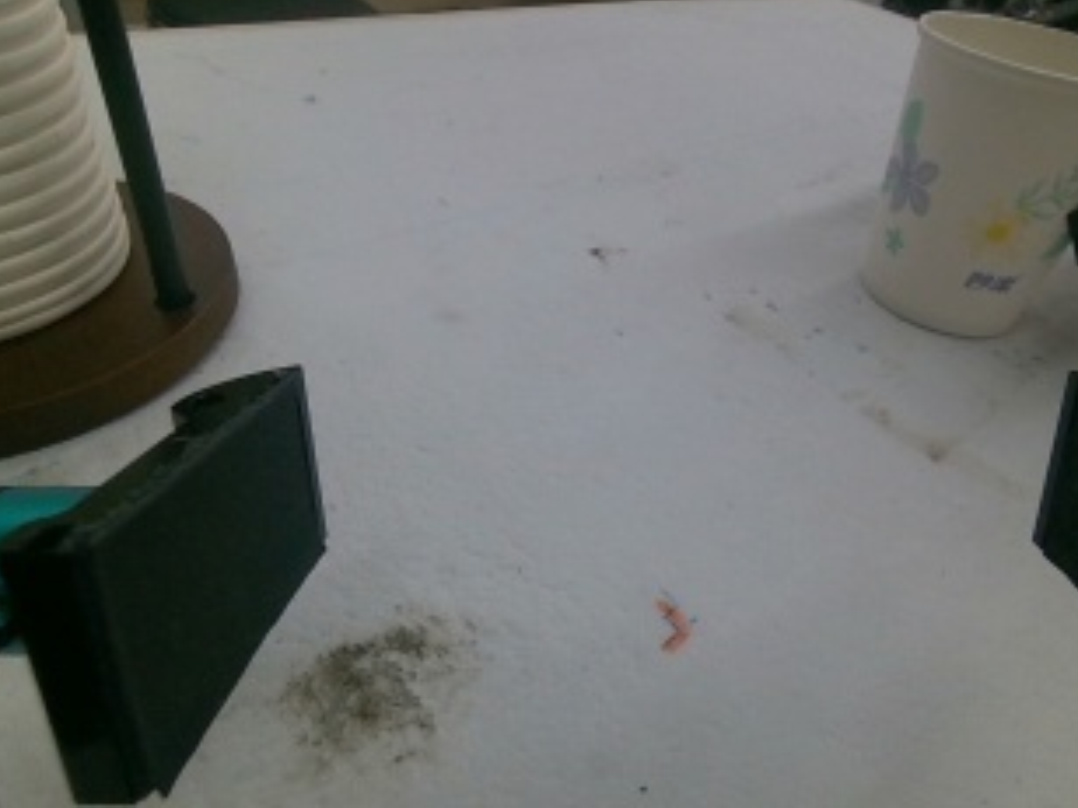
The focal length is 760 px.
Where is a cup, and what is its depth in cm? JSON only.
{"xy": [1034, 103], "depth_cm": 19.0}
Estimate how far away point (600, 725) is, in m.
0.124
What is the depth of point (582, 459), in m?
0.171
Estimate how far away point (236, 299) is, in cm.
18.9
